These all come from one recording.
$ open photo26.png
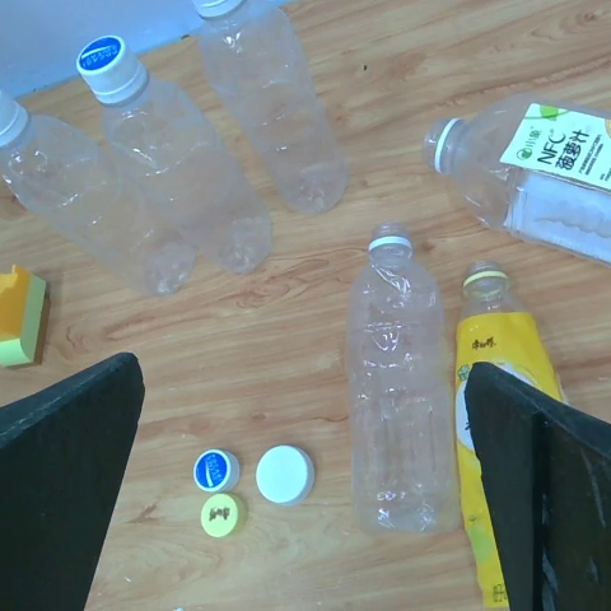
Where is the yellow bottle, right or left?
right
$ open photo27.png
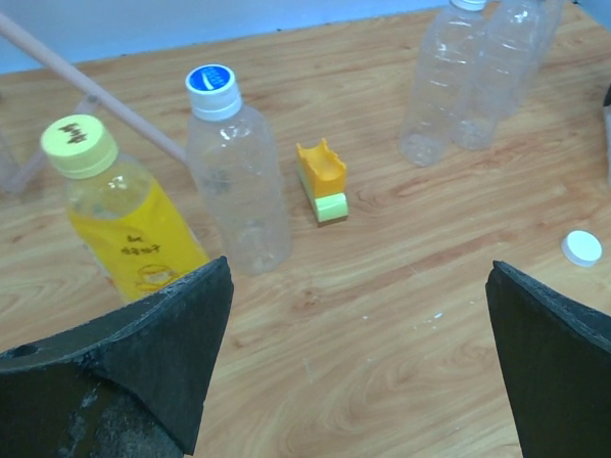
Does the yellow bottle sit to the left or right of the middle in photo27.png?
left
